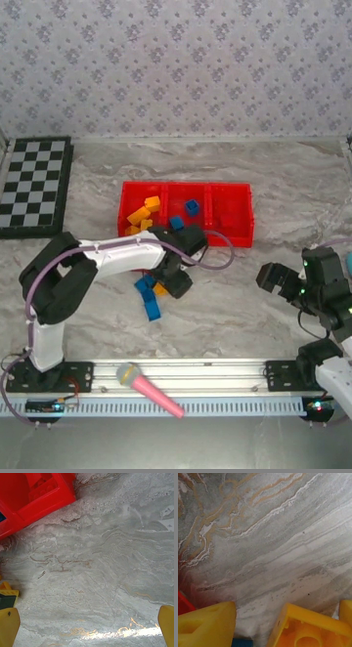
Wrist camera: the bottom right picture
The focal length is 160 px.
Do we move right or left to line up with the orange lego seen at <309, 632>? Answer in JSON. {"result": "right"}
